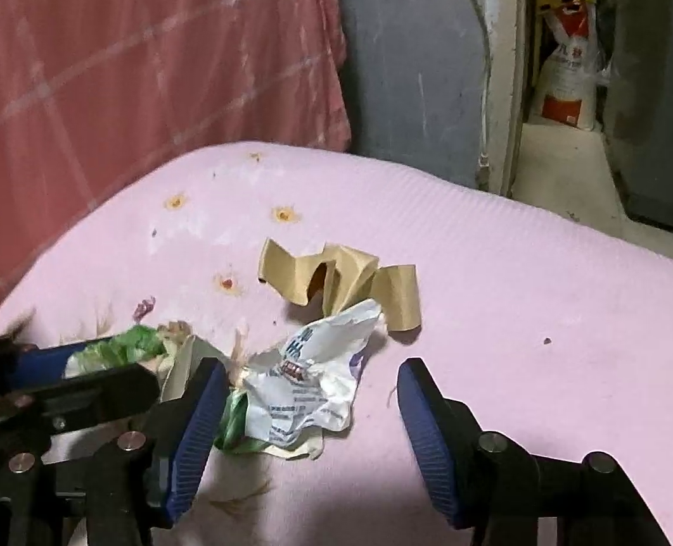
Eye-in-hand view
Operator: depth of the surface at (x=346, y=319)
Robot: about 13.3cm
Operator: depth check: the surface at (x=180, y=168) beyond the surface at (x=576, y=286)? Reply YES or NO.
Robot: YES
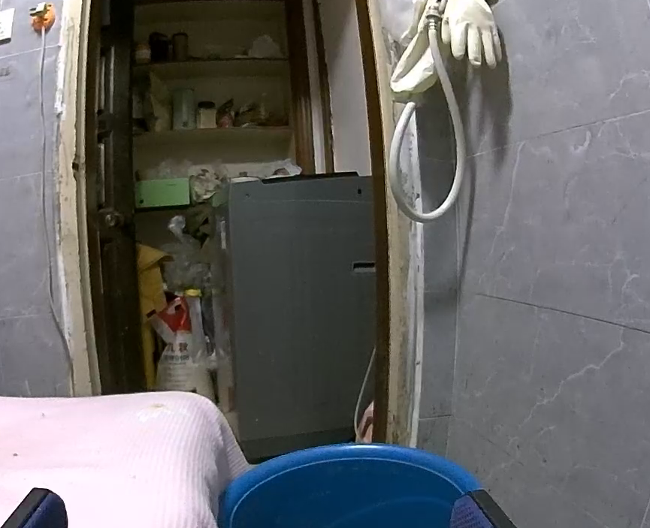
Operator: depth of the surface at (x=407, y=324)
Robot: about 102.8cm
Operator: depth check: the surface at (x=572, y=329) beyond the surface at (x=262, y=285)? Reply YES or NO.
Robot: NO
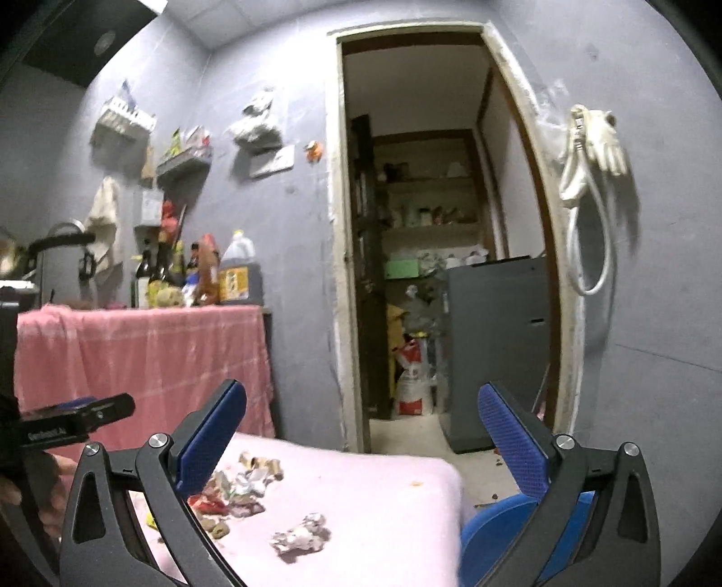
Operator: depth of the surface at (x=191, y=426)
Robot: about 7.2cm
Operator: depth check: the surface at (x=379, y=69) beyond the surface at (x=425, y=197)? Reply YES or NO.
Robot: NO
